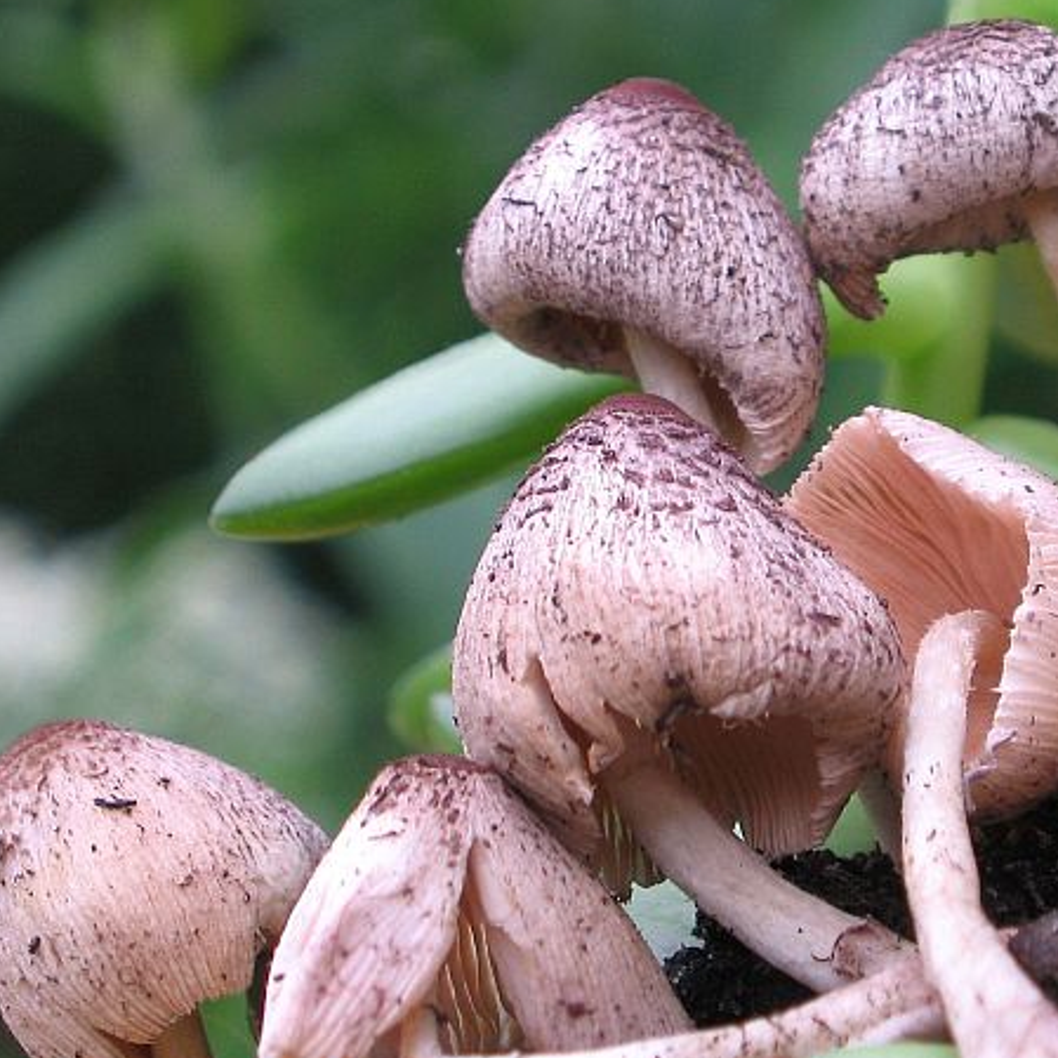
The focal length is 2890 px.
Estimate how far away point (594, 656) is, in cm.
19.2
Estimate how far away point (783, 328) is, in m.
0.214
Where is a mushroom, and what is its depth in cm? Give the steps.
Pixel: (677, 675)
Endpoints: (559, 439), (837, 981)
Size in pixels = √((837 − 559)² + (981 − 439)²) = 609 px
True size ≈ 4.2 cm
Depth = focal length × true size / size in pixels = 2890 × 4.2 / 609 = 19.9 cm
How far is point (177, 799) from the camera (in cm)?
20.6
